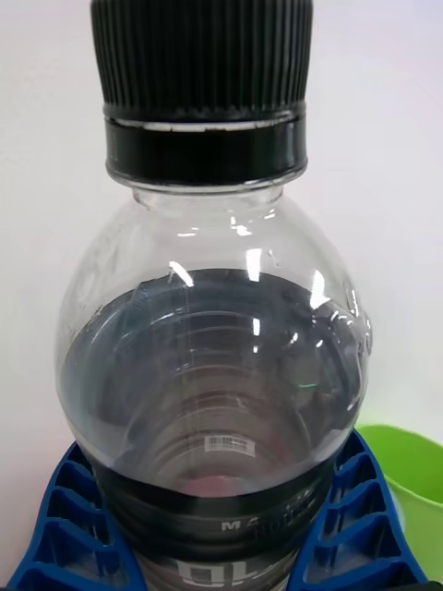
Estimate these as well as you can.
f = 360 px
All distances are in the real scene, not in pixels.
Pixel (394, 138) and pixel (334, 177) sit about 9.2 centimetres from each other.
The direct distance between pixel (339, 10) and pixel (301, 190) works out to 18.4 centimetres.
Seen from the camera, pixel (301, 190) lies at a depth of 40.0 centimetres.
The direct distance between pixel (28, 523) and pixel (367, 45) works out to 60.9 centimetres.
The distance from the camera to pixel (367, 45) is 38.8 centimetres.
By my estimate, pixel (334, 177) is 41.4 centimetres from the camera.
In camera coordinates, pixel (28, 523) has a depth of 35.7 centimetres.
The camera depth at pixel (382, 71) is 40.0 centimetres.
